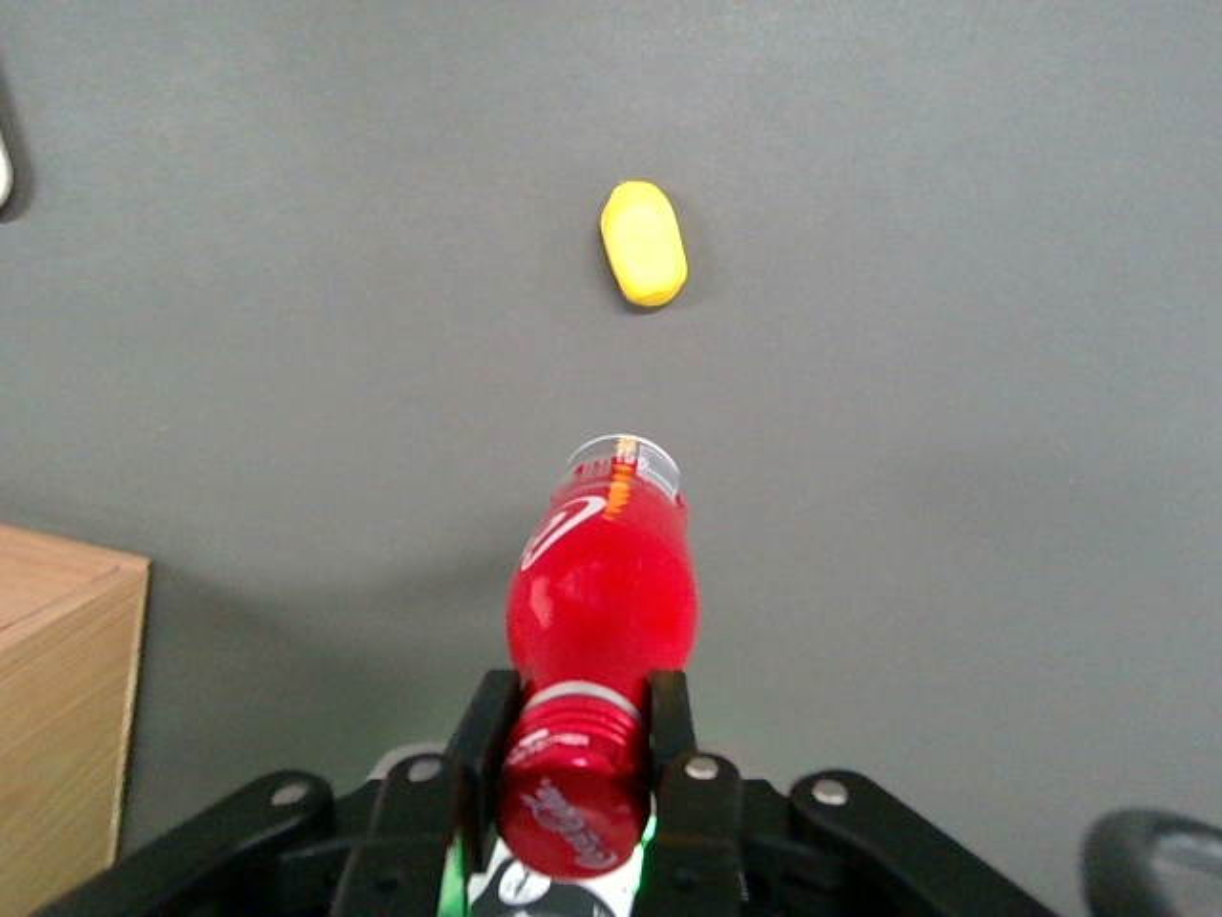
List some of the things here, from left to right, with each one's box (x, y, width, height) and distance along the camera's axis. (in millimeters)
1. wooden box: [0, 525, 149, 392], 493 mm
2. yellow object: [600, 181, 87, 127], 481 mm

